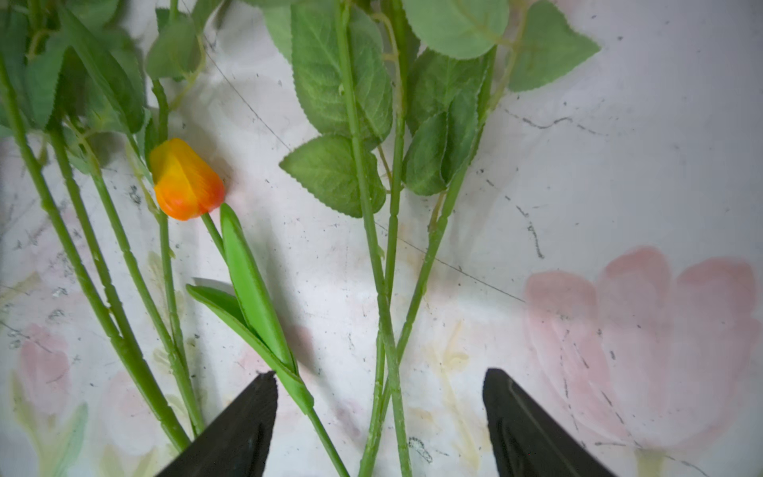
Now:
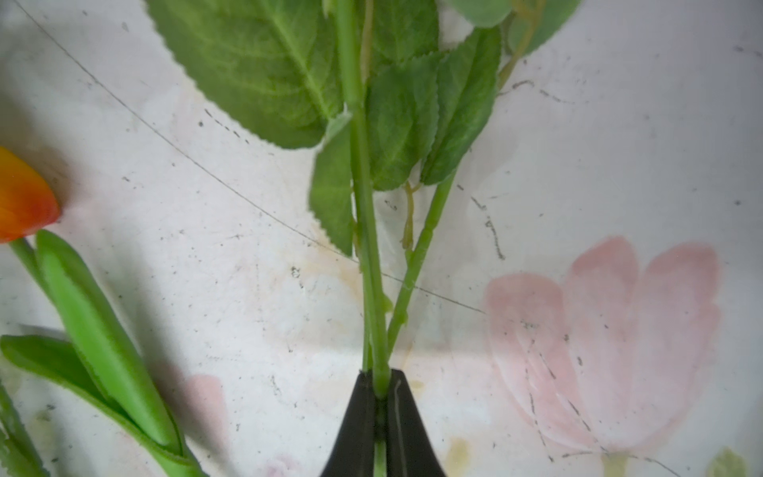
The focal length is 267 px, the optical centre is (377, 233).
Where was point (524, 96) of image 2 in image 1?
[563, 129]
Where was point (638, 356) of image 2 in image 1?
[673, 358]
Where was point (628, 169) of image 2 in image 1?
[659, 189]
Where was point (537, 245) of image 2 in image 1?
[573, 248]
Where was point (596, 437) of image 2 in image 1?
[630, 430]
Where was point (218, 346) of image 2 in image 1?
[313, 306]
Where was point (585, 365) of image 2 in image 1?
[618, 360]
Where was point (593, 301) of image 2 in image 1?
[625, 302]
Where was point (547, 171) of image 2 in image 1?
[583, 188]
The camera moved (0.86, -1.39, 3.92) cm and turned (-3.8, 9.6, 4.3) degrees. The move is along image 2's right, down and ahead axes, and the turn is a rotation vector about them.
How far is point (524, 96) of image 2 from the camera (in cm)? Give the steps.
Match in image 1: (563, 129)
Lens distortion: small, but non-square pixels can throw off triangulation
Depth by eye ≈ 10.7 cm
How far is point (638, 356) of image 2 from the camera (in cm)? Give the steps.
Match in image 1: (673, 358)
Lens distortion: small
With the camera's turn undone = (673, 358) rotated by (3.8, -9.6, -4.3) degrees = (589, 304)
Parallax in y = 304 - 356 = -52 px
Pixels from centre = 304 - 233 = 71 px
Depth = (focal length · move down - pixels from centre · move ahead) / parallax = (267 · (-1.39) - 71 · 3.92) / (-52) = (-371.13 - 278.32) / (-52) = -649.45 / (-52) = 12.5 cm
